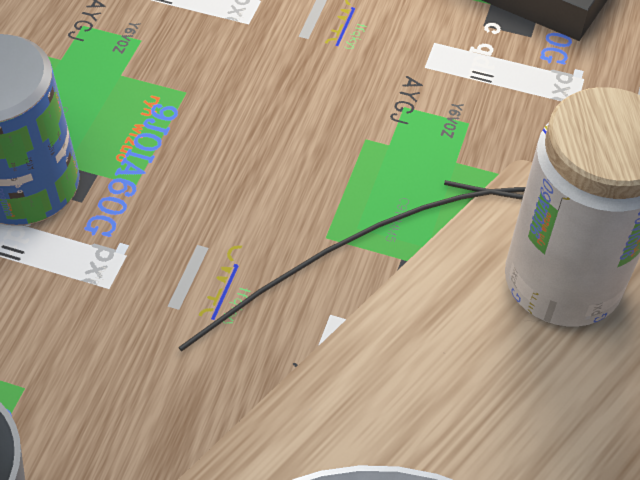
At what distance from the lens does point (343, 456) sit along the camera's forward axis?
2.113 feet

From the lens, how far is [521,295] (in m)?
0.69

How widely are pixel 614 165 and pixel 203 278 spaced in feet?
0.90

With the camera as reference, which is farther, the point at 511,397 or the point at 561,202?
the point at 511,397

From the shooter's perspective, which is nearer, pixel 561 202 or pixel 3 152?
pixel 561 202

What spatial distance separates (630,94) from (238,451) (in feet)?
0.99

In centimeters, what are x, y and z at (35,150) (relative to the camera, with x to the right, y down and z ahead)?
(-17.6, -5.5, 68.3)

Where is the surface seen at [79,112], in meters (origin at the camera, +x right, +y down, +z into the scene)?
(-0.173, -0.092, 0.795)

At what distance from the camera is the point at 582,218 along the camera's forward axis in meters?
0.60

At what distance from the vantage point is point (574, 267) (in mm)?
639

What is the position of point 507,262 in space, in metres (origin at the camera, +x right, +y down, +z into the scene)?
(0.119, 0.014, 0.704)

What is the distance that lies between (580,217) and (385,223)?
0.548 feet

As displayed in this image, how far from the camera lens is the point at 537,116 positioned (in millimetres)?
799

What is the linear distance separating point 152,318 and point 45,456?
108mm

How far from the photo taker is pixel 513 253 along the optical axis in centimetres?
68.5

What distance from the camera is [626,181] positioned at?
57.9cm

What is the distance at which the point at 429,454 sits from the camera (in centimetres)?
64.5

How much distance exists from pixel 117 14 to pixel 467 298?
35.9 cm

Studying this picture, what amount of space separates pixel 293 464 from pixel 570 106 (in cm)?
25.7

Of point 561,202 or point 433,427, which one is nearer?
point 561,202

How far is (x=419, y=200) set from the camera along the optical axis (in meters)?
0.75
